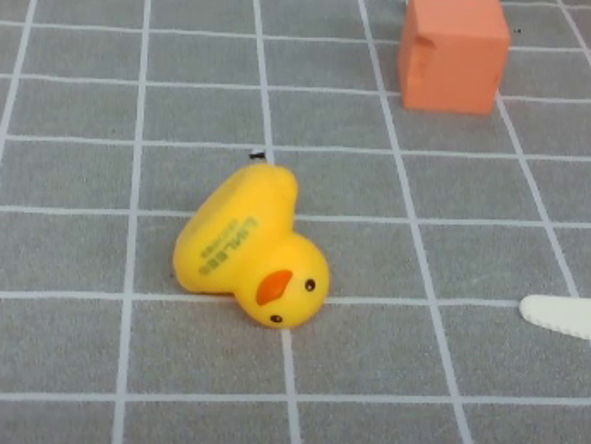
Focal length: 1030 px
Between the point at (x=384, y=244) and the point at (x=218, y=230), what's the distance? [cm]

Straight-line distance, the point at (x=384, y=244) to the point at (x=218, y=230): 8 centimeters.

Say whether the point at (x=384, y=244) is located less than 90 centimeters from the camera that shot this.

Yep

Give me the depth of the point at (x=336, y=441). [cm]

The point at (x=336, y=441) sits 30 centimeters from the camera.

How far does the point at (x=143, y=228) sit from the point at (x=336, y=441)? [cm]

The estimated distance from the point at (x=143, y=228) to the point at (x=336, y=441) is 11 centimeters.

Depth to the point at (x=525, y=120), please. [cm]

Along the camera's viewing axis, the point at (x=525, y=120) is 44 centimeters out.

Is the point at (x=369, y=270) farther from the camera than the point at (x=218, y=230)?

Yep

